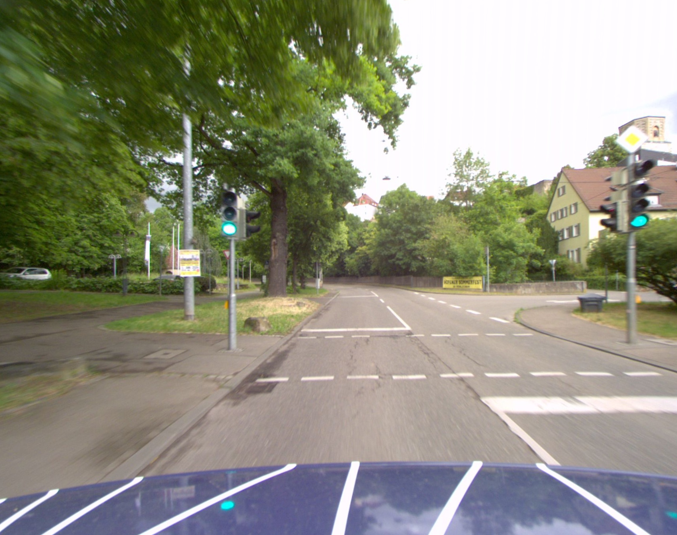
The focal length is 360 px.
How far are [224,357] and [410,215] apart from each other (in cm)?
3934

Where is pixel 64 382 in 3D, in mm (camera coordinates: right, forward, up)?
(-3861, 5289, -1636)

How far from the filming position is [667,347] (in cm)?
749

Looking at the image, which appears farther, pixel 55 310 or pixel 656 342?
pixel 55 310

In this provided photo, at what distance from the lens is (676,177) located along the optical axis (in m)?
38.6

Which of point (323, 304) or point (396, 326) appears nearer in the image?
point (396, 326)

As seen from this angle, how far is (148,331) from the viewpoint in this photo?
1045 centimetres

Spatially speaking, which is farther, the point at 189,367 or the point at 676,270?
the point at 676,270

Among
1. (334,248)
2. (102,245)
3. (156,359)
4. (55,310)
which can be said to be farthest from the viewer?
(102,245)

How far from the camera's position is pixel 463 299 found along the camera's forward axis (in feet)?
82.4

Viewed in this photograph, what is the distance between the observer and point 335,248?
27.3 meters

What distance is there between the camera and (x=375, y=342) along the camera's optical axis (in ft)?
31.3

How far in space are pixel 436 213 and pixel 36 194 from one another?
38801 millimetres

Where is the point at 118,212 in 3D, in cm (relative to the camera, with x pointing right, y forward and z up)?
(-3377, 5830, 846)

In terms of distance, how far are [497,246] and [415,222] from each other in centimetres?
1228

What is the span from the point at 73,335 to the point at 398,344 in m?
8.66

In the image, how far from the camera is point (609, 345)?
7.96 metres

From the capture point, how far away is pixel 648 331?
890cm

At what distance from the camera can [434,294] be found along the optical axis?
29.3 metres

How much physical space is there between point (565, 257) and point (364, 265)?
28903 millimetres

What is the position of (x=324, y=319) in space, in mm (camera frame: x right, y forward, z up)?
(-486, 14287, -2081)

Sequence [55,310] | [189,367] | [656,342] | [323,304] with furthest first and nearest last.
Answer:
[323,304]
[55,310]
[656,342]
[189,367]

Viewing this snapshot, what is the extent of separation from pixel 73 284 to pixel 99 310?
41.8 ft
